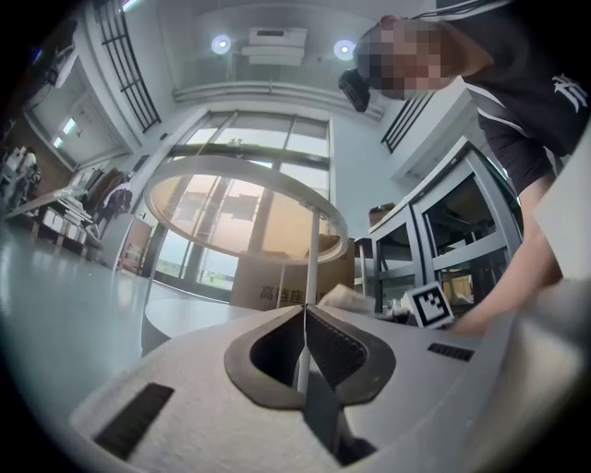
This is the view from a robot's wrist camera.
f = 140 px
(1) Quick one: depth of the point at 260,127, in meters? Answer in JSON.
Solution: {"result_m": 2.879}
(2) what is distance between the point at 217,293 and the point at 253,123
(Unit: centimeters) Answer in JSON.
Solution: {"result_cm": 389.5}
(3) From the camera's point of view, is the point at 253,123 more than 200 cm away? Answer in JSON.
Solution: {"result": true}
